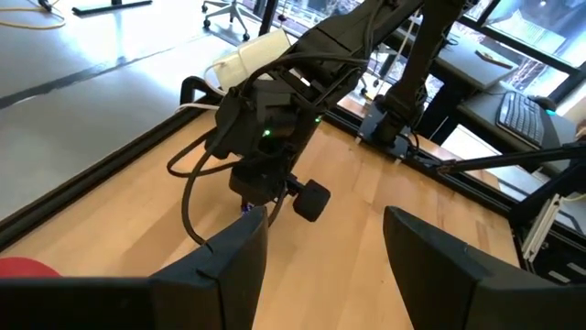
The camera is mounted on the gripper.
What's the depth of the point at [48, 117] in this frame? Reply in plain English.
162.1 centimetres from the camera.
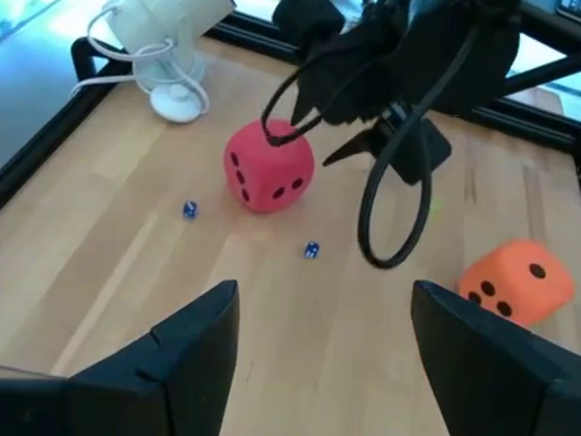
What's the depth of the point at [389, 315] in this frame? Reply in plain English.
46.7 centimetres from the camera.
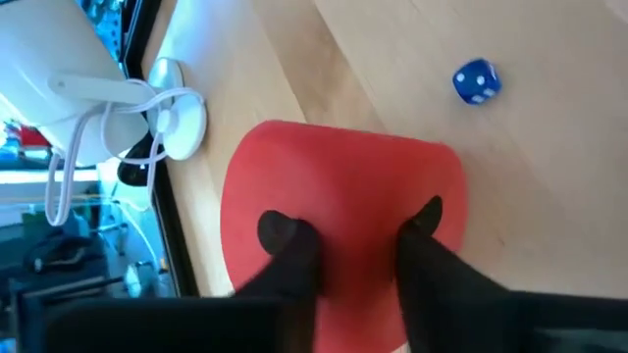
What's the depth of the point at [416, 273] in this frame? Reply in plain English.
7.6 centimetres from the camera.
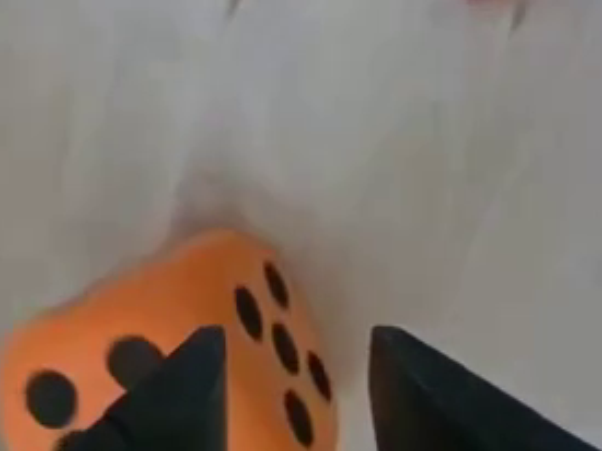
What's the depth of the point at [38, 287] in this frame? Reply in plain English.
29.2 centimetres from the camera.
